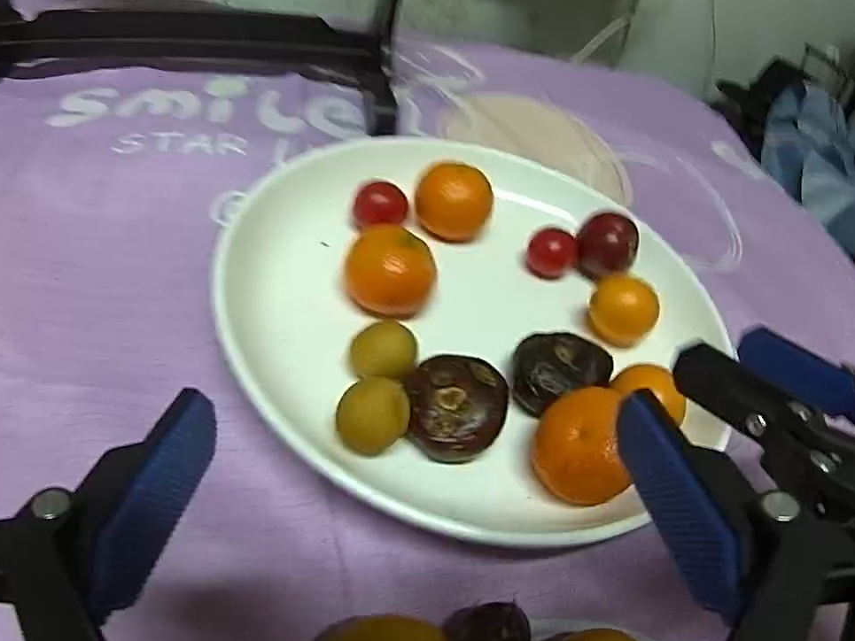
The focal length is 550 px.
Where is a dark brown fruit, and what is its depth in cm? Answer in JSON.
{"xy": [455, 393], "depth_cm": 19.8}
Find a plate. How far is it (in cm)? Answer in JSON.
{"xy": [288, 321], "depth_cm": 23.6}
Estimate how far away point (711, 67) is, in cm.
119.9
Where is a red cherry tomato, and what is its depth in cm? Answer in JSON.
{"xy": [554, 250], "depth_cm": 29.3}
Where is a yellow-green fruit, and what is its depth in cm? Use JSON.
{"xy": [386, 350], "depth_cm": 21.1}
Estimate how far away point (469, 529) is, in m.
0.149
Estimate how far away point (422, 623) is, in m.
0.134
